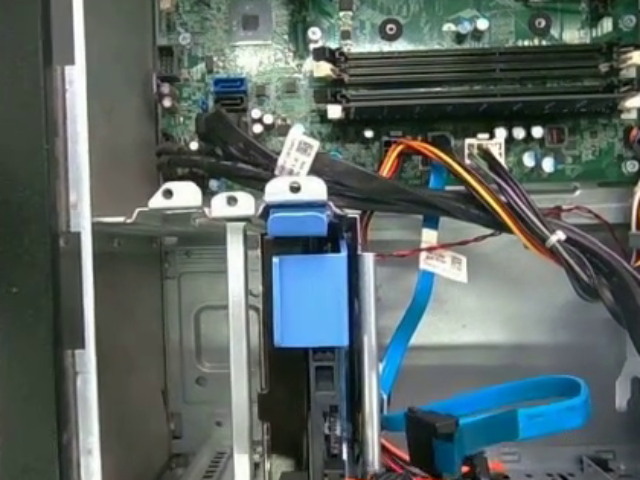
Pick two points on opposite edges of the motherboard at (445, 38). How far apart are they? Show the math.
Real size ≈ 24.5 cm
Endpoints: (159, 38), (639, 38)
Apparent size = 639 - 159 = 480 px
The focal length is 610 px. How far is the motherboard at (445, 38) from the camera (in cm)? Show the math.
Distance = focal length · real size / apparent size = 610 · 24.5 / 480 = 31.1 cm
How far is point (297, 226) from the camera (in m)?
0.167
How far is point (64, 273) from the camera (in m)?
0.162
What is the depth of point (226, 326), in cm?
32.6
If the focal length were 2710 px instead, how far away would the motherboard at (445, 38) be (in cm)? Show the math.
Distance = focal length · real size / apparent size = 2710 · 24.5 / 480 = 138.3 cm
